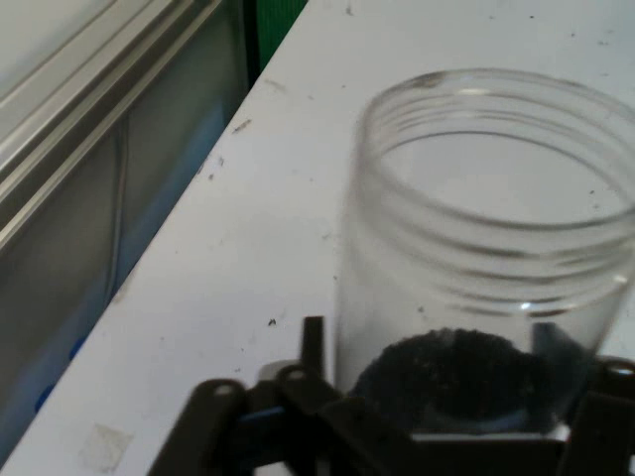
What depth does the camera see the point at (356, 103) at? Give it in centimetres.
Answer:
Maybe 43.8 cm.
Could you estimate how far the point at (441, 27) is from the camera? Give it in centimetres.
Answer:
Looks like 51.3 cm.
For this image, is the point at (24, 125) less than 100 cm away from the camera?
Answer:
Yes
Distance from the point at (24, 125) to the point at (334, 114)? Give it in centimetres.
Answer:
approx 22.1 cm
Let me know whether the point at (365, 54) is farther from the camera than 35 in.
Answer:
No
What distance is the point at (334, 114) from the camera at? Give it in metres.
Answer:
Close to 0.429 m.
